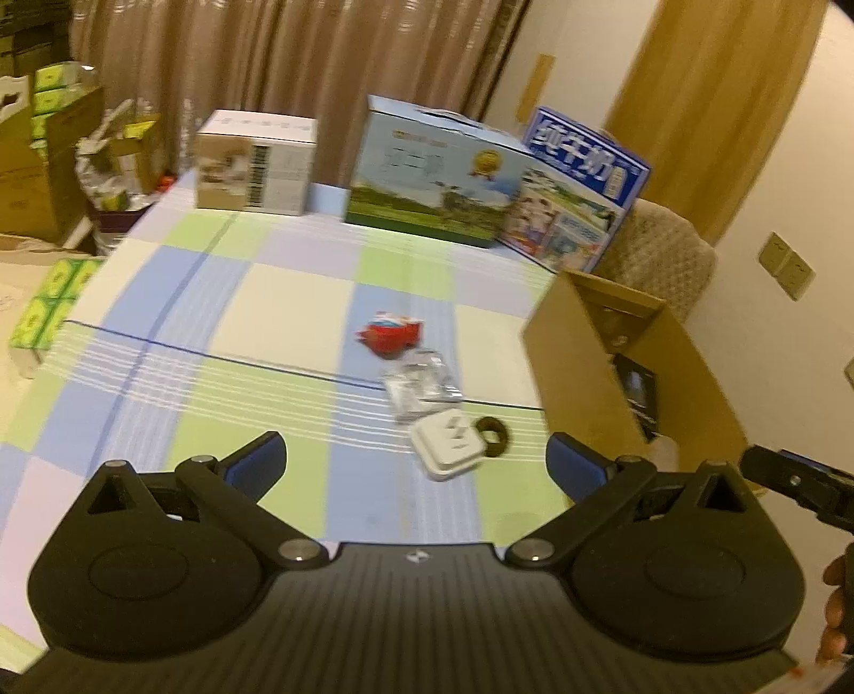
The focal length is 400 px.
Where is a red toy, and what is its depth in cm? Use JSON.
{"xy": [389, 333], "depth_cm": 43.4}
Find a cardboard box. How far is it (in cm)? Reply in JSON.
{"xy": [431, 172], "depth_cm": 58.8}
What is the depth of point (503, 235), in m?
0.74
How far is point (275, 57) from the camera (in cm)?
107.2
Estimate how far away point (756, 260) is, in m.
0.71
